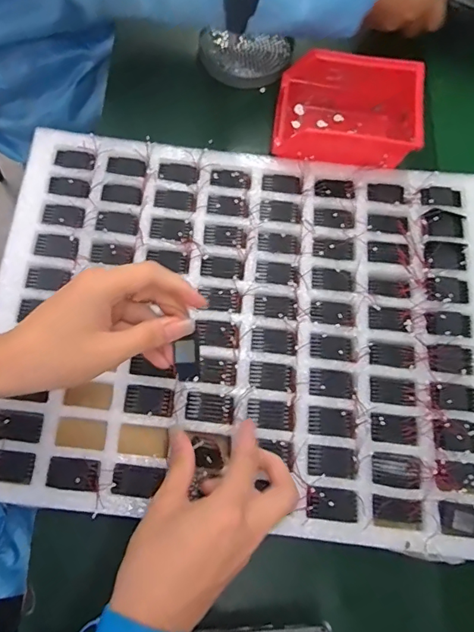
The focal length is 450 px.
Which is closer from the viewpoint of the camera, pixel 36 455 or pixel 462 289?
pixel 36 455

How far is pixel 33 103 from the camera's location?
0.687 m

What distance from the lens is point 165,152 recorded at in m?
0.475

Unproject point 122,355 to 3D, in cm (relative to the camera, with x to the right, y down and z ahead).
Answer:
(-8.2, 2.8, 31.0)

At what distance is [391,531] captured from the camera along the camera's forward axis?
0.387 m

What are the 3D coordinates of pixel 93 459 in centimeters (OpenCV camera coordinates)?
(-12.4, 12.3, 37.3)

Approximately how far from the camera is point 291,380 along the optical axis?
42.1 centimetres

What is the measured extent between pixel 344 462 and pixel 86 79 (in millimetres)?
648

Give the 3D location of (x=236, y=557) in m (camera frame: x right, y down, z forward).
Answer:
(-0.002, 0.161, 0.302)

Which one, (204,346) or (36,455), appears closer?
(36,455)

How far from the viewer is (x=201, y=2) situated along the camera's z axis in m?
0.447

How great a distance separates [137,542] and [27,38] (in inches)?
25.40

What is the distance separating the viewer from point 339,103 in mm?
534

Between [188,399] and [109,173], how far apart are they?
246 millimetres

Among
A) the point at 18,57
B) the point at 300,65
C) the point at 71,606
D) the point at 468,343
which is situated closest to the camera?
the point at 71,606

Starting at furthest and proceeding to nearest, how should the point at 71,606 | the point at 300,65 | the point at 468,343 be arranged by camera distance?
the point at 300,65, the point at 468,343, the point at 71,606

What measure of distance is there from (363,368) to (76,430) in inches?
10.72

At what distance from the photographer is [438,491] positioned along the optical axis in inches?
15.56

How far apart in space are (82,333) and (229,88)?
398mm

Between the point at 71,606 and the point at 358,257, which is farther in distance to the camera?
the point at 358,257

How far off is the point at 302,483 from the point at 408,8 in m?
0.500

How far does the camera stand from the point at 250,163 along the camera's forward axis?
1.581ft

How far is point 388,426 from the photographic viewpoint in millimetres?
417
